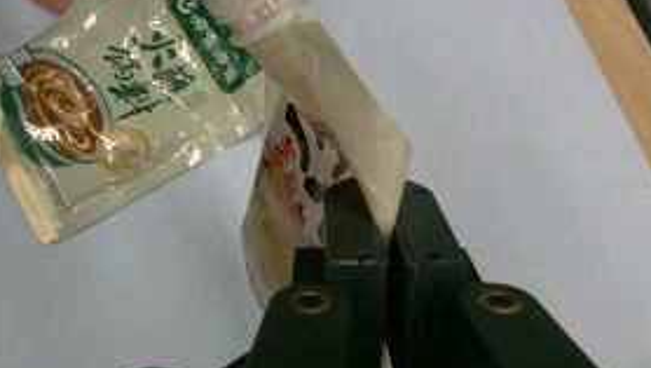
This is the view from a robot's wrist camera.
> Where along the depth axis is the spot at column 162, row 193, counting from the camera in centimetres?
30.2 cm.
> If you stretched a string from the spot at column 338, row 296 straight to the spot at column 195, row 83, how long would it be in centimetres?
Roughly 27.1 cm.
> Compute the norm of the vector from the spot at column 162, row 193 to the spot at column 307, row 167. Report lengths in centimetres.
Best guess: 20.6 cm.
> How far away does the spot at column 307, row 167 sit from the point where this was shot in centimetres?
Estimated at 11.9 cm.
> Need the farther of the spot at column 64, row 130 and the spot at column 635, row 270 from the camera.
The spot at column 635, row 270 is the farther one.
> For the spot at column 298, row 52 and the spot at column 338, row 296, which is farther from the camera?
The spot at column 298, row 52 lies farther out.
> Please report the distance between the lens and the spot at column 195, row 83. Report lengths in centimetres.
31.7 cm.
